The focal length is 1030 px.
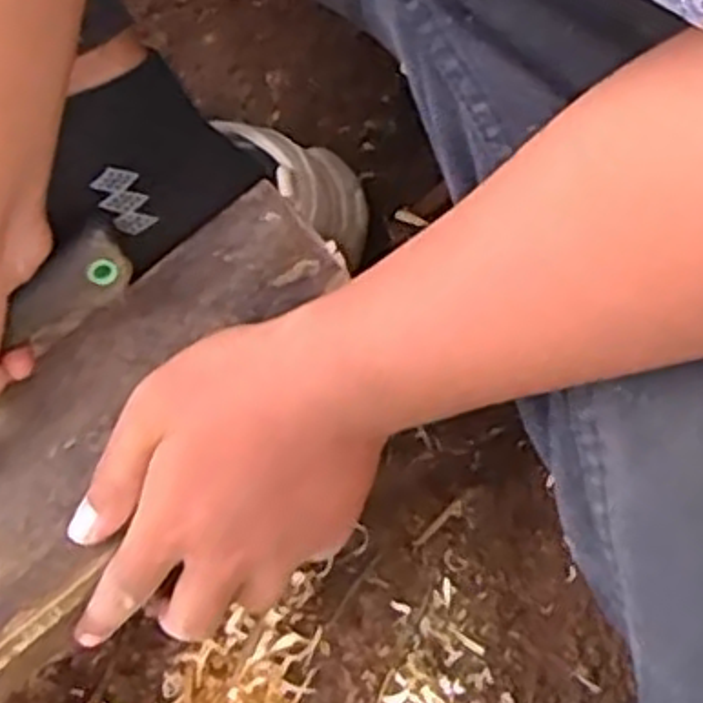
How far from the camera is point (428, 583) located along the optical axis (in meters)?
0.514

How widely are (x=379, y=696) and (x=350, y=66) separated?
0.330 m

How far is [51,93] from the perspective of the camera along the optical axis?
363 mm

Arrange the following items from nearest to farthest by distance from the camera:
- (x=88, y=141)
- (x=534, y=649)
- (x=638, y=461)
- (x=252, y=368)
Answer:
(x=638, y=461), (x=252, y=368), (x=88, y=141), (x=534, y=649)

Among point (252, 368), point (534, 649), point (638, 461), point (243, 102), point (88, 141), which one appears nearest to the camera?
point (638, 461)

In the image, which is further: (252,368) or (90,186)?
(90,186)

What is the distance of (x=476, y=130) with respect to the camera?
0.357 metres

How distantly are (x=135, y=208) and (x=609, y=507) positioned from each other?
0.233m

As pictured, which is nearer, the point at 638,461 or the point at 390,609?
the point at 638,461

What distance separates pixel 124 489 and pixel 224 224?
122mm

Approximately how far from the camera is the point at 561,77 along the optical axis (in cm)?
33.9

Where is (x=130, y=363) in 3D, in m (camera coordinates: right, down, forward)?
(-0.094, 0.005, 0.437)

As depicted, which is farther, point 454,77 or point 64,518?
point 64,518

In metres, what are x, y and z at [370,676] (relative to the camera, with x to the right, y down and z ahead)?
(0.009, 0.156, 0.507)

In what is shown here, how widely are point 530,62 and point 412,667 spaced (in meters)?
0.297

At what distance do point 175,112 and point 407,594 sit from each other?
0.255 metres

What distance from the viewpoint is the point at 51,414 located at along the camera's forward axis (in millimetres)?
439

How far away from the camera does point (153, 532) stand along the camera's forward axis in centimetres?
40.3

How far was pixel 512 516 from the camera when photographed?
20.43 inches

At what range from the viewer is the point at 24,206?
382mm

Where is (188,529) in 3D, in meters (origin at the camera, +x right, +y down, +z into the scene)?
(-0.063, 0.068, 0.399)

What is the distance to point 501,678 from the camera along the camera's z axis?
19.86 inches

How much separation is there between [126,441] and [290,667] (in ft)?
0.558
